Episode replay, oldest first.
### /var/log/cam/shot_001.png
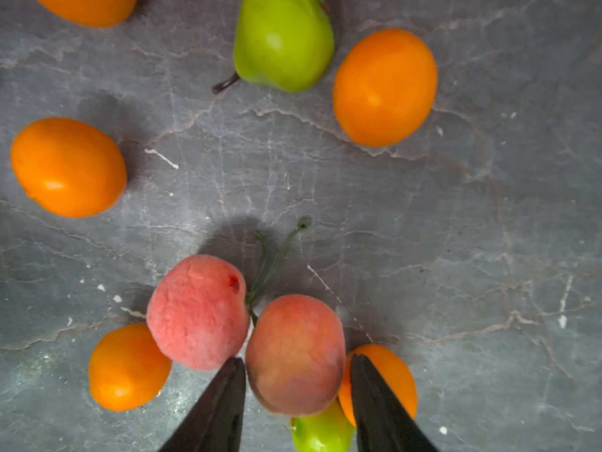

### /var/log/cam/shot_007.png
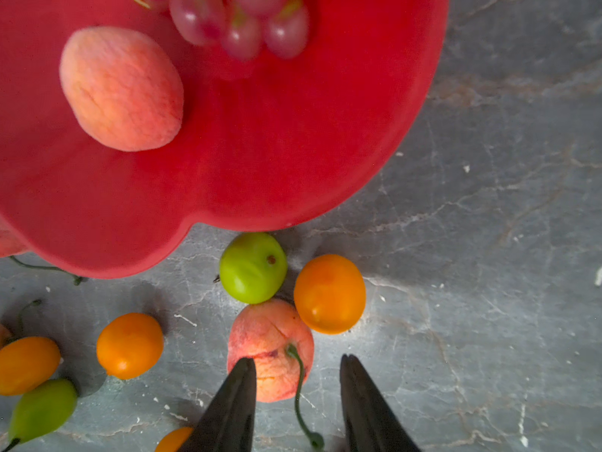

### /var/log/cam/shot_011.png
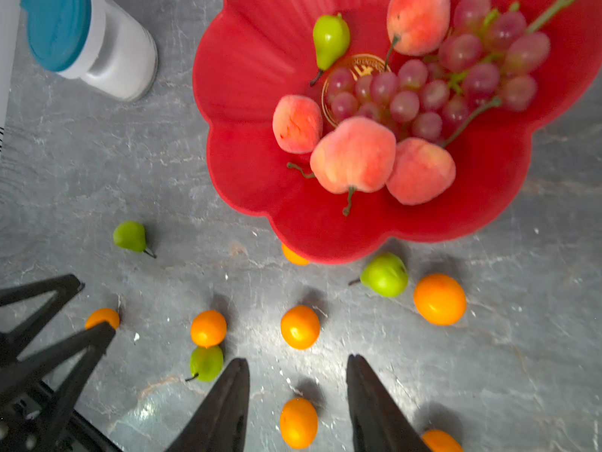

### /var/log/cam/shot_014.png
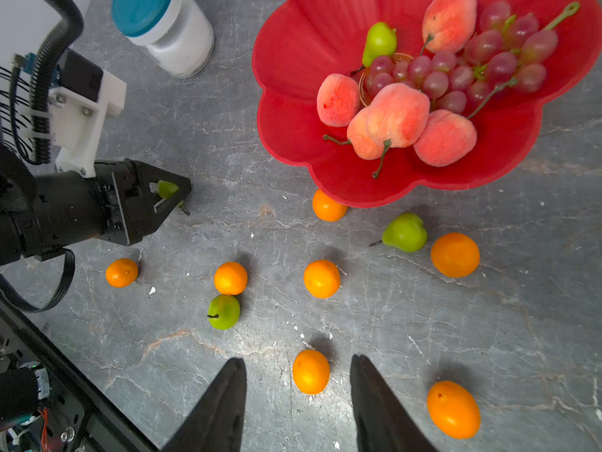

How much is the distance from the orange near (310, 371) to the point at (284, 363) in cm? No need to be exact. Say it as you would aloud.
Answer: five centimetres
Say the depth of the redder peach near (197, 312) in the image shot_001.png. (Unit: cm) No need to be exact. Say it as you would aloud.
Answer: nine centimetres
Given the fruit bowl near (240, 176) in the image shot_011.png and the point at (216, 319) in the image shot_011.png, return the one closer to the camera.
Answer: the fruit bowl near (240, 176) in the image shot_011.png
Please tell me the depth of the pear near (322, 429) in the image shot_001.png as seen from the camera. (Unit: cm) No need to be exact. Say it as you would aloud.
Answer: eleven centimetres
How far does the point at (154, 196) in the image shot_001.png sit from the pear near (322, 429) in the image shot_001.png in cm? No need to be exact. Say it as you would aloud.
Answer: twelve centimetres
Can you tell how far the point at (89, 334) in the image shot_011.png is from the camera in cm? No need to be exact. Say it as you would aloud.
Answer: sixteen centimetres
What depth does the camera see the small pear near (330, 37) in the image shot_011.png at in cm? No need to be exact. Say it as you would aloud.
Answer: nineteen centimetres
